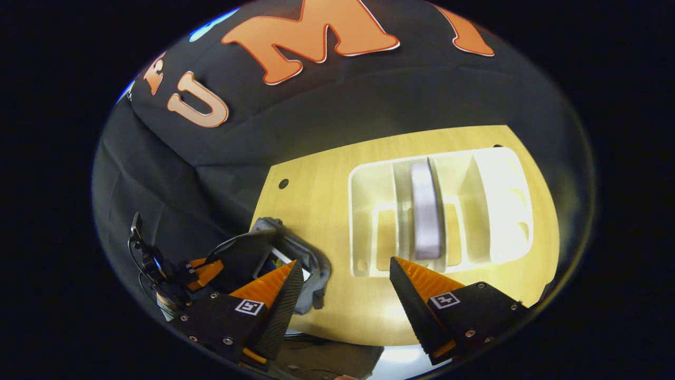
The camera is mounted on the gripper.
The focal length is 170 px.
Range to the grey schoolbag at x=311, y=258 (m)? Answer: I'd say 0.431 meters.
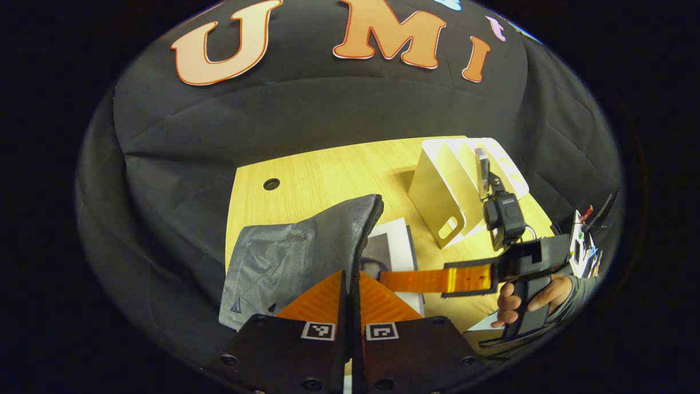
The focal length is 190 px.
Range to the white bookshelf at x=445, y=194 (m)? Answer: I'd say 0.362 meters.
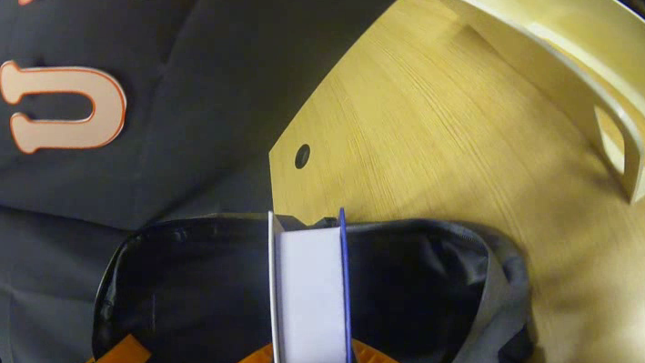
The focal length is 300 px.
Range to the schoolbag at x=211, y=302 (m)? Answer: I'd say 0.195 meters.
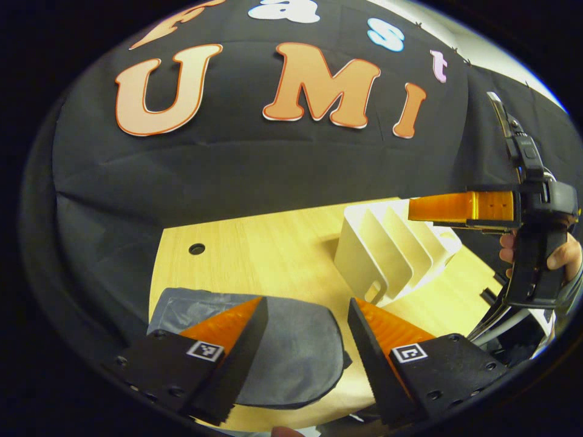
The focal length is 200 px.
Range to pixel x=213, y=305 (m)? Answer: I'd say 0.373 meters.
